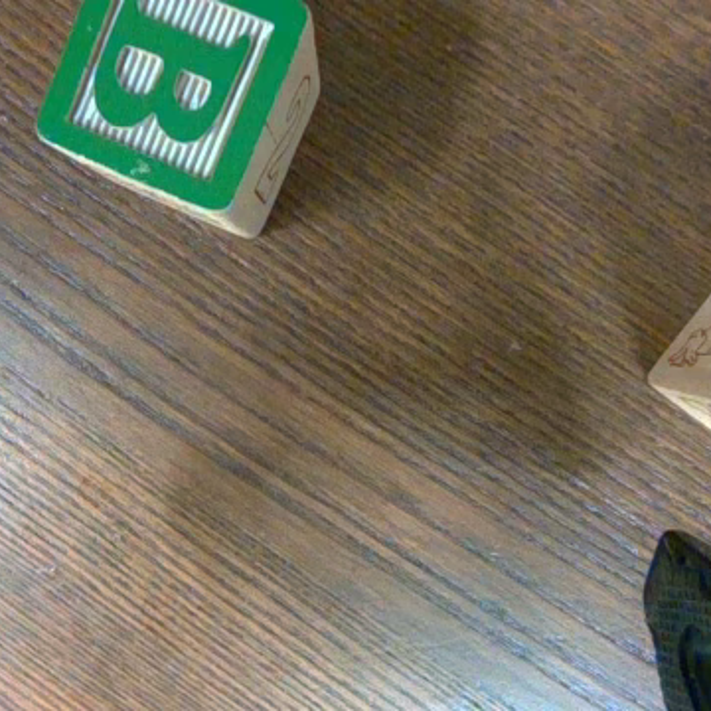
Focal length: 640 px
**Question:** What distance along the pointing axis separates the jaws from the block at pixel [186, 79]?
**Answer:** 23 millimetres

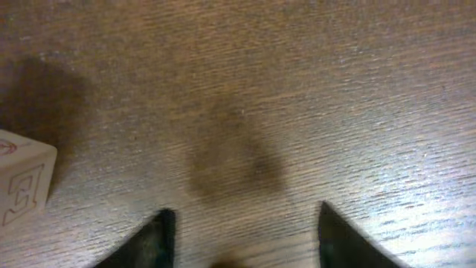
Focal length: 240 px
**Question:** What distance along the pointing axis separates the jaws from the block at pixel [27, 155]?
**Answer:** 6 millimetres

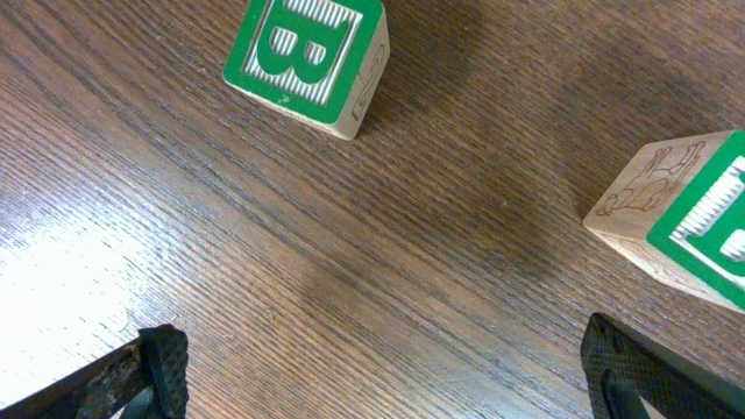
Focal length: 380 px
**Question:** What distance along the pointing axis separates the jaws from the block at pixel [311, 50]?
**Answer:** 23 millimetres

